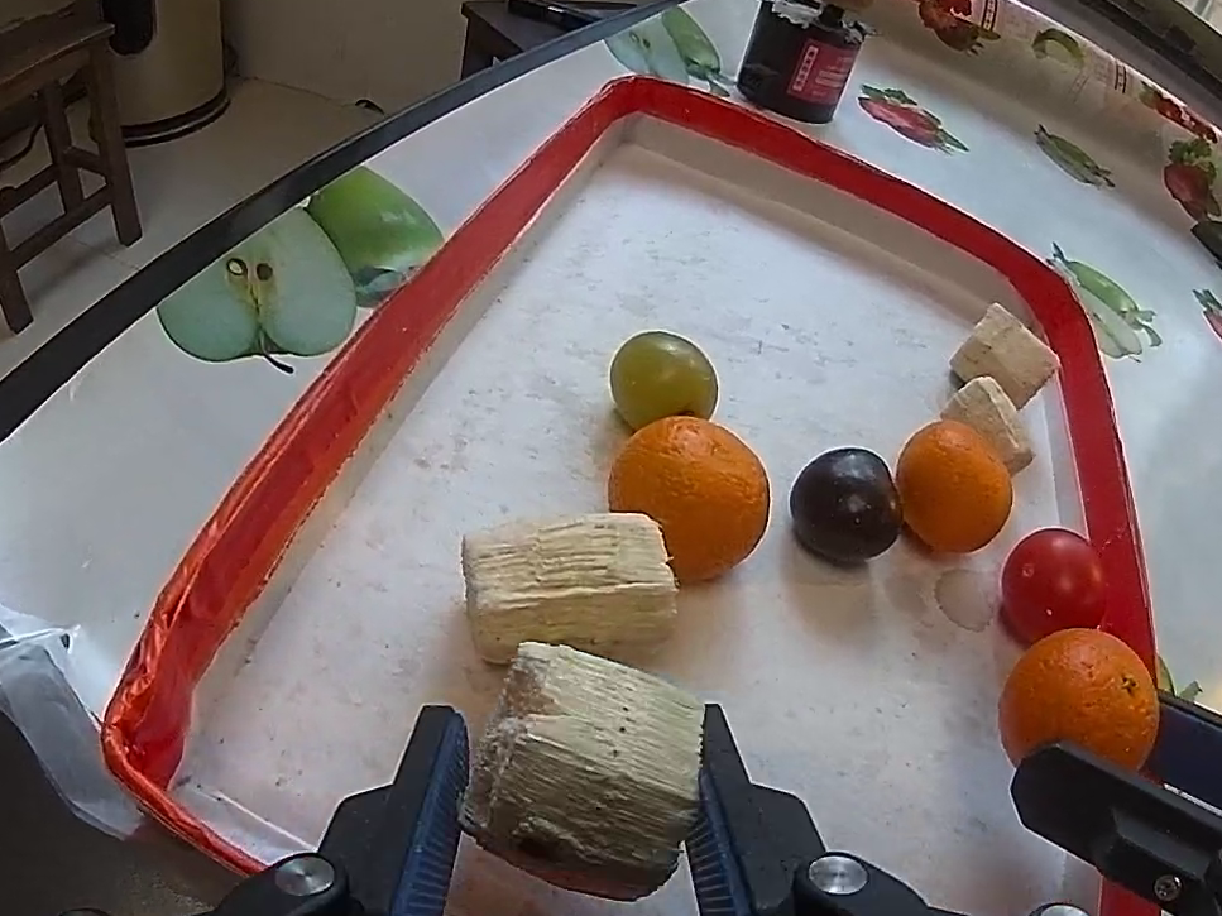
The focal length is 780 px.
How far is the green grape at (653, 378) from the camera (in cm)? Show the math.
Real size ≈ 2.5 cm
Opposite edges: (610, 385), (712, 369)
Size in pixels = √((712 − 610)² + (385 − 369)²) = 103 px
Distance = focal length × real size ÷ size in pixels = 780 × 2.5 ÷ 103 = 18.9 cm
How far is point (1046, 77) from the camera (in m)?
0.496
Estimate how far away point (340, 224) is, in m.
0.212
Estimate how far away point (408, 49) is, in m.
1.564
